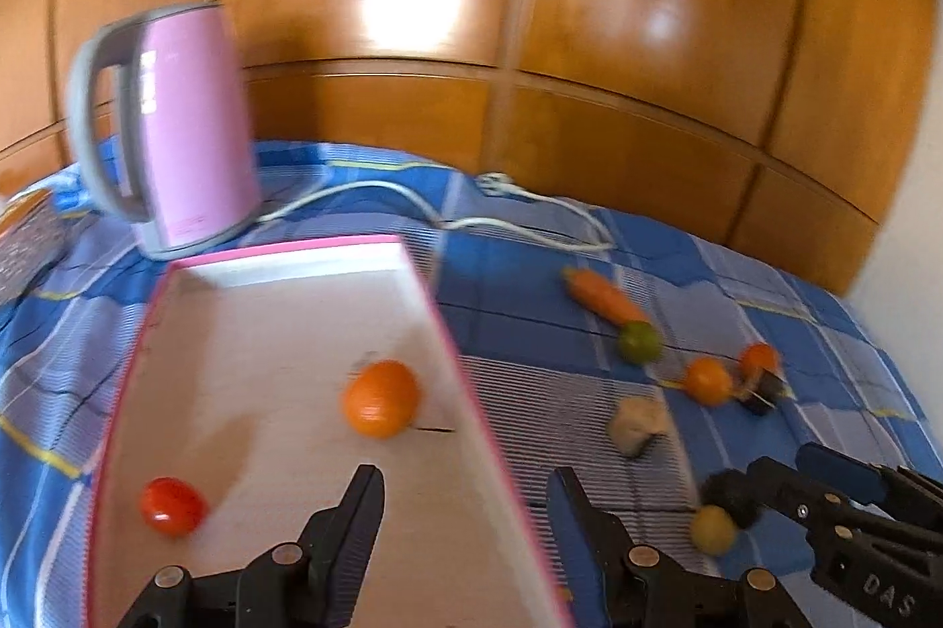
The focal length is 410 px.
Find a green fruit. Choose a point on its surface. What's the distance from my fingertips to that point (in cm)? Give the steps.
Where the fingertips would meet: pixel (462, 473), depth ~ 13.1 cm
Green fruit: pixel (640, 345), depth ~ 28.0 cm
Forward = object depth - fingertip depth = 28.0 - 13.1 = 14.9 cm
Right of the fingertips ~ 12.9 cm
Down from the fingertips ~ -5.0 cm
Straight-line distance = sqrt(forward**2 + right**2 + down**2) = sqrt(14.9**2 + 12.9**2 + (-5.0)**2) = 20.3 cm
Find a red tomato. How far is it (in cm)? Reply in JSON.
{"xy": [173, 508], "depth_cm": 13.8}
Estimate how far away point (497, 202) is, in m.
0.458
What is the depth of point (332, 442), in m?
0.202
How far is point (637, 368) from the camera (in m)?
0.292
